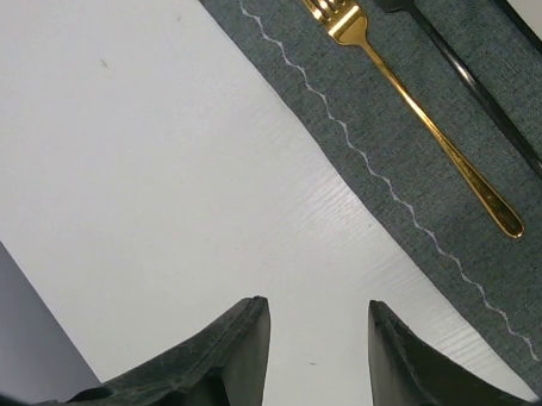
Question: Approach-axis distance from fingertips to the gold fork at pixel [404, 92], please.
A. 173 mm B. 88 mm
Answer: A

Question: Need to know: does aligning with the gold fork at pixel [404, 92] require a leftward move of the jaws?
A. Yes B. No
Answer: B

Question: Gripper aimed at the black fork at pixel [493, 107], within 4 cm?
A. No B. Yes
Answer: A

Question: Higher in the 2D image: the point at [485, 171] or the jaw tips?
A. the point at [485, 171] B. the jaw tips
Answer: A

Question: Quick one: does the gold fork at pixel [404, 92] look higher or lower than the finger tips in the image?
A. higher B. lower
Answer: A

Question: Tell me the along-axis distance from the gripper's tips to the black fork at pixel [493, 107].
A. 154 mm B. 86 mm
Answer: A

